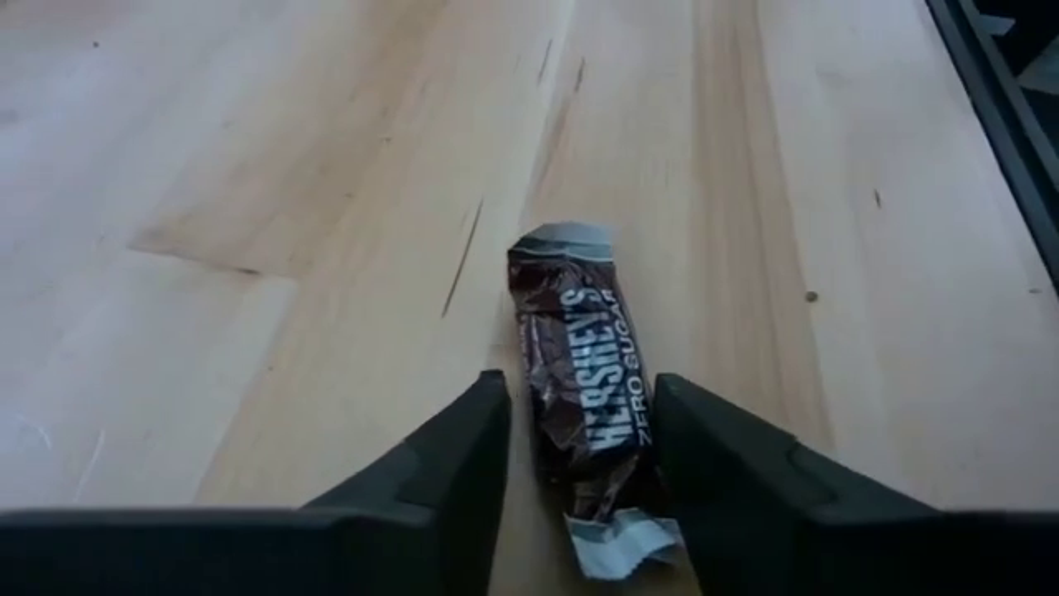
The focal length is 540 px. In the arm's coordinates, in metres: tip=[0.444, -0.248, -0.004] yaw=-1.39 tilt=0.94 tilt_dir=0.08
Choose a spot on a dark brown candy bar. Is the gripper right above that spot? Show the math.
Dark brown candy bar: at (583, 373)
Spot straight below the gripper: (583, 396)
Gap right in the picture ≈ -0.004 m
Gap up in the picture ≈ -0.003 m
Picture right, in the arm's axes = (cos(yaw), sin(yaw)) = (cos(-1.39), sin(-1.39)) = (0.180, -0.984)
Picture up, in the arm's axes = (-sin(yaw), cos(yaw)) = (0.984, 0.180)
Move = gap right × picture right + gap up × picture up = -0.004 × (0.180, -0.984) + (-0.003) × (0.984, 0.180) = (-0.004, 0.003) m
Goal = tip + move = (0.444, -0.248) + (-0.004, 0.003) = (0.440, -0.245) m
Length of the move = √((-0.004)² + 0.003²) = 0.005 m
Lined up (within 0.02 m)? 0.005 < 0.02, so yes
